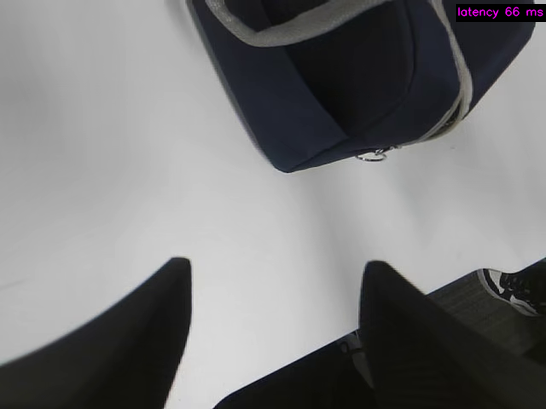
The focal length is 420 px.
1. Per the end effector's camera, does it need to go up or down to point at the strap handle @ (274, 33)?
up
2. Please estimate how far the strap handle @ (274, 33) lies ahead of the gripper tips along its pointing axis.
174 millimetres
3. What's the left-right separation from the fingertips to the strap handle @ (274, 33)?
left: 3 millimetres
